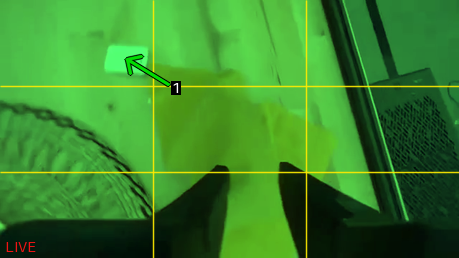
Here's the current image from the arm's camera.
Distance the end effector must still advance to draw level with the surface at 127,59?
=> 198 millimeters
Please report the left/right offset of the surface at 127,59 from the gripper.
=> 137 millimeters to the left
